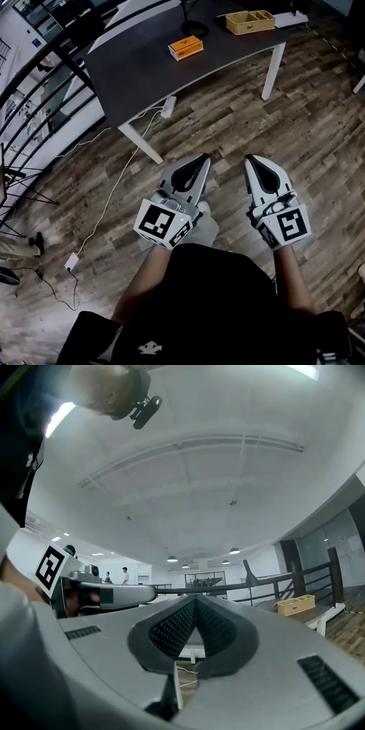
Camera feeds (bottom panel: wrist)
Which one is more distant from the lens: the spot at (114, 521) or the spot at (202, 467)? Tell me briefly.
I think the spot at (114, 521).
Let me know the depth of the spot at (114, 473). I need it in feet. Tell me briefly.
Somewhere near 7.1 feet.
Which of these two is further from the camera: the spot at (246, 527), the spot at (111, 512)? Tell me briefly.
Looks like the spot at (246, 527).
Judging by depth only, is the spot at (169, 509) nearer to the viewer than the spot at (127, 500)? (yes/no)
no
Distance, the spot at (111, 512) to the spot at (246, 527)? I need it in feet. Tell me briefly.
roughly 20.2 feet
